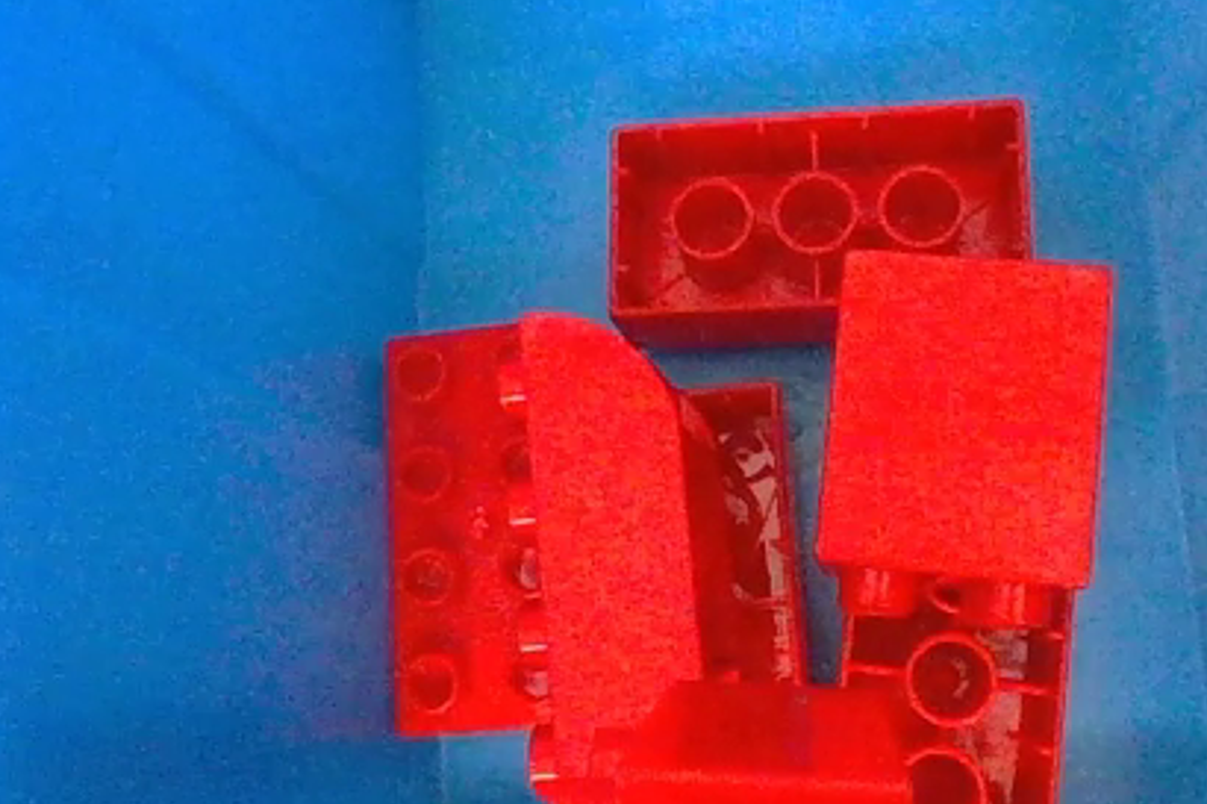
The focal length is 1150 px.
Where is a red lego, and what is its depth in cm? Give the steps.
Position in the image: (737, 225)
Edge pixels: (614, 240), (1029, 212)
Span in the image = √((1029 - 614)² + (240 - 212)²) = 416 px
Real span ≈ 6.3 cm
Distance from the camera = focal length · real span / span in the image = 1150 · 6.3 / 416 = 17.4 cm
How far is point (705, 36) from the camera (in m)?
0.205
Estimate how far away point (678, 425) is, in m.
0.138
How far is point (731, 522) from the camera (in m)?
0.168
